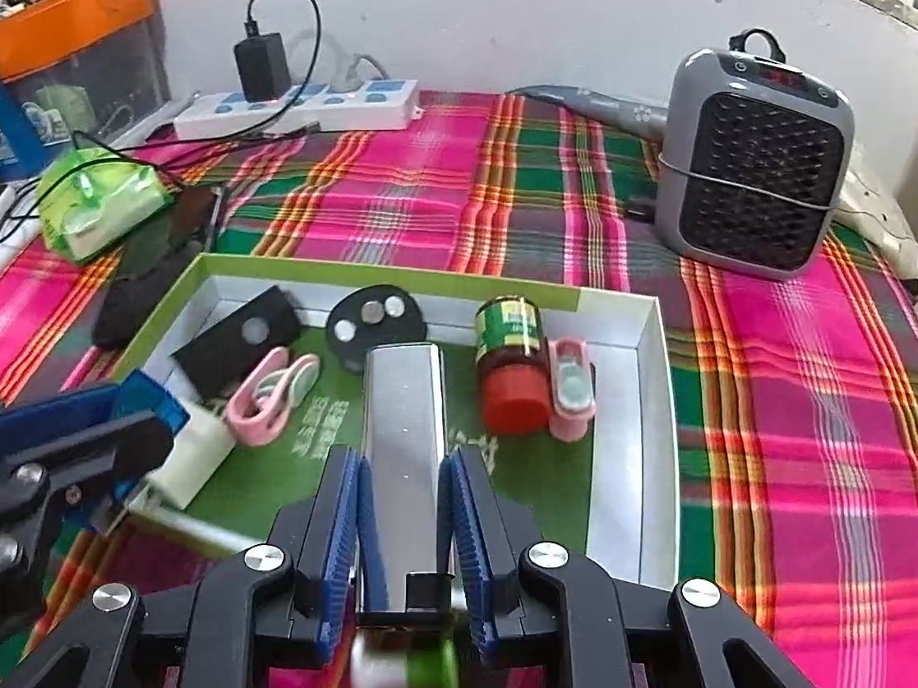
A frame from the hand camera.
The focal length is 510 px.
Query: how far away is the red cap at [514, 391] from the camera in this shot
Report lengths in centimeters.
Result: approx. 18.9 cm
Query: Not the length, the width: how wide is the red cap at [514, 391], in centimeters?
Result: approx. 2.7 cm
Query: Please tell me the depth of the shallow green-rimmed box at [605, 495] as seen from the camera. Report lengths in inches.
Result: approx. 7.2 in
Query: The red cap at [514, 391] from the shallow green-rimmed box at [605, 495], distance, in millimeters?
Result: approx. 57 mm
